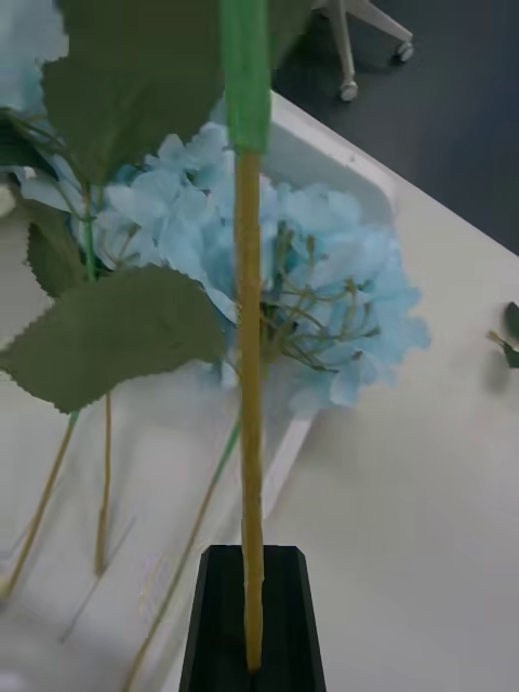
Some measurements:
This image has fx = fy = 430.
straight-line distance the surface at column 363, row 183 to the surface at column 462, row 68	204.2 centimetres.
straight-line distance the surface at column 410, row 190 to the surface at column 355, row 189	20.9 centimetres.
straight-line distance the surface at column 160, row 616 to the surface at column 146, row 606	1.1 centimetres.
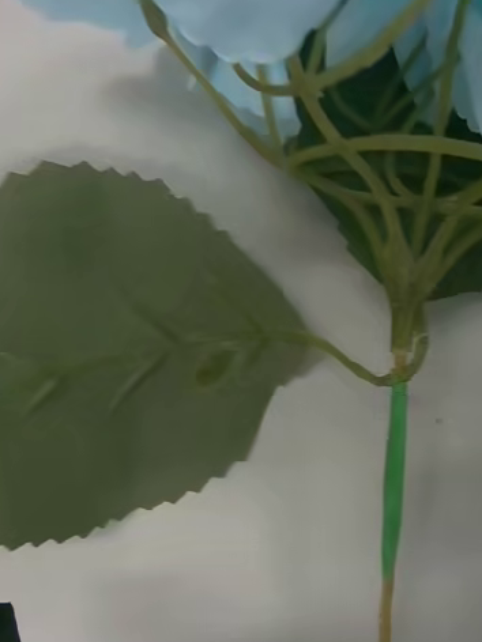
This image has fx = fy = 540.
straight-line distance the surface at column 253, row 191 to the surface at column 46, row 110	5.4 centimetres.
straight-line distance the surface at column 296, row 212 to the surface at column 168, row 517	8.5 centimetres.
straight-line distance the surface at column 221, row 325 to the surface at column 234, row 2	7.6 centimetres.
